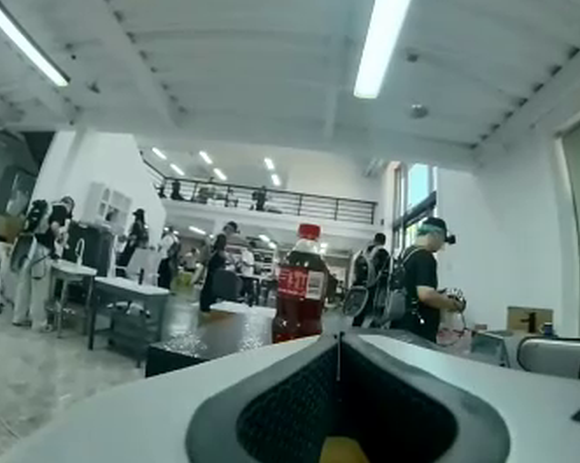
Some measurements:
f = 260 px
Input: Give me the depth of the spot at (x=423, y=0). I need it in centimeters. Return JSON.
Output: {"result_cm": 117}
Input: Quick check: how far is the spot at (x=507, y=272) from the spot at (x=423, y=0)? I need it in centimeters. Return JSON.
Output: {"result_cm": 249}
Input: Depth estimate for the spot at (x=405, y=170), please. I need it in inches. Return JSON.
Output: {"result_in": 176}
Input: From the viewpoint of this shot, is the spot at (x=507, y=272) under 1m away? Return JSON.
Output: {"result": false}
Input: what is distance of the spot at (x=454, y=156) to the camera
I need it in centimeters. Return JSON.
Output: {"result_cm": 268}
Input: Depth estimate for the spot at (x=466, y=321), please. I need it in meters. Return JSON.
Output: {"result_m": 2.60}
